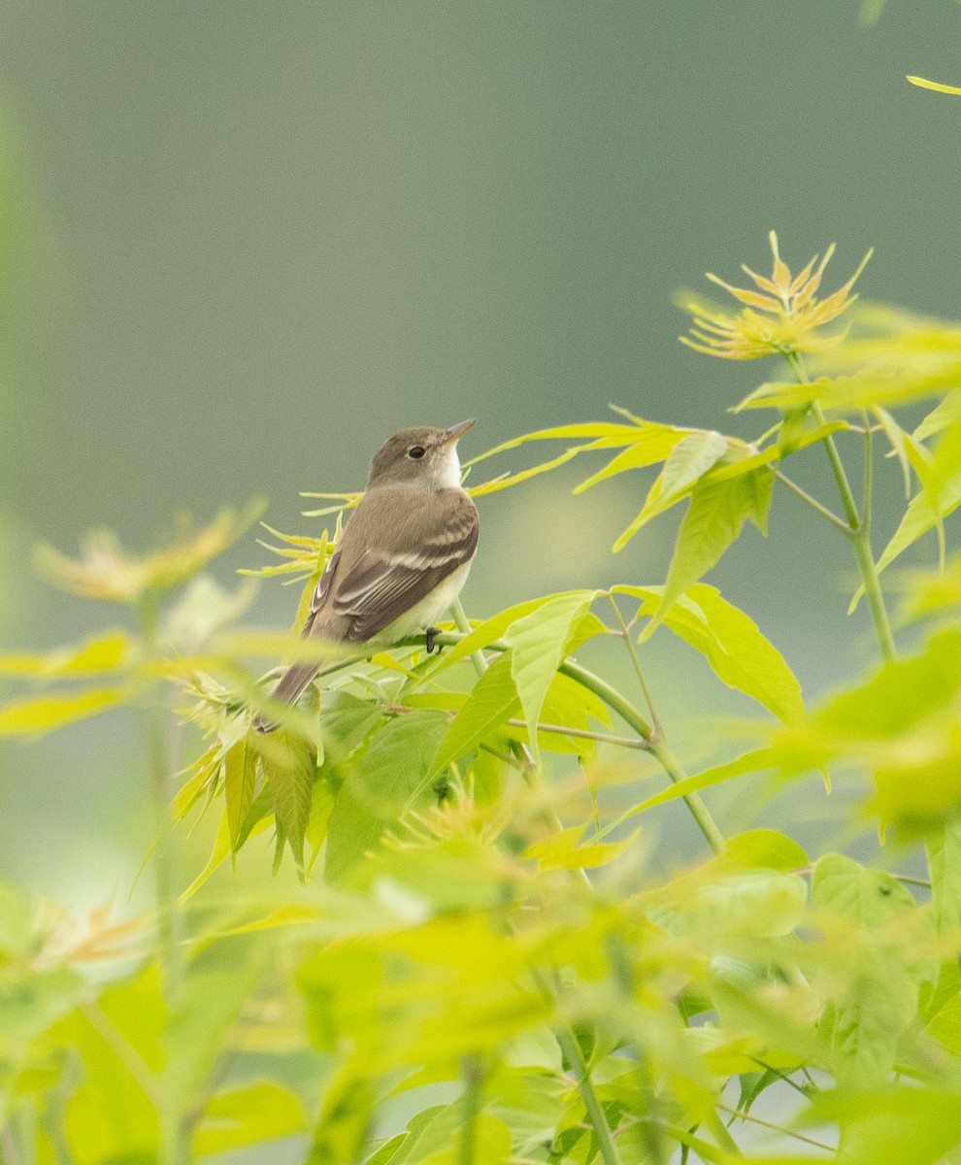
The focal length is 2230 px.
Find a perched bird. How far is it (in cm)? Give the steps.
Position in the image: (394, 553)
Edge pixels: (268, 730), (471, 420)
Apparent span = sqrt((471 - 268)^2 + (730 - 420)^2) = 371 px
Real span ≈ 13.5 cm
Distance from the camera = focal length * real span / apparent span = 2230 * 13.5 / 371 = 81.1 cm
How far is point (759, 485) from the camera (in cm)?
38.3
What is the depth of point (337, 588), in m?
0.794
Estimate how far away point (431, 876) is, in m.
0.291
